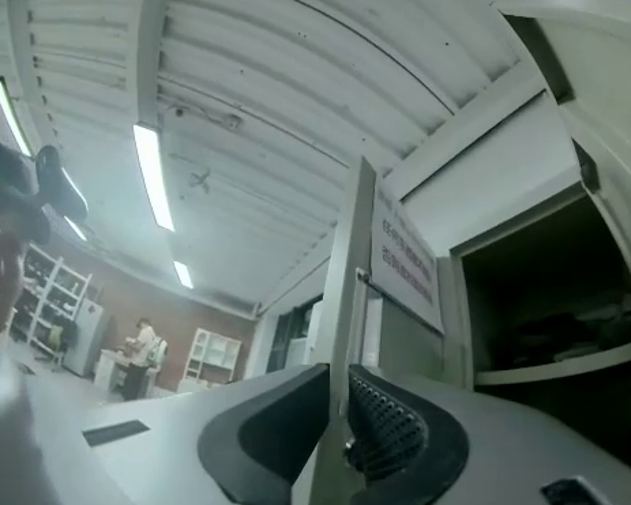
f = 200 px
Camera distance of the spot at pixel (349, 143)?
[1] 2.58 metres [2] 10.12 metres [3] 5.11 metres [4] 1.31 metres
4
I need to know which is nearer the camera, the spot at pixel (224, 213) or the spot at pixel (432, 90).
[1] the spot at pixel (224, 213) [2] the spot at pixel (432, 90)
2
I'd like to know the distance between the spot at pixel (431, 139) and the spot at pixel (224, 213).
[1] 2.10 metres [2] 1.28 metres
1
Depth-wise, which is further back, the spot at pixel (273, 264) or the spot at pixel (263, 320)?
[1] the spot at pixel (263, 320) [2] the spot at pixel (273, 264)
1
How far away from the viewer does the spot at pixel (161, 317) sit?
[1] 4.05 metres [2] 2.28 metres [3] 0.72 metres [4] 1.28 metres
1
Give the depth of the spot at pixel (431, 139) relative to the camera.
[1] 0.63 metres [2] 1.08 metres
2
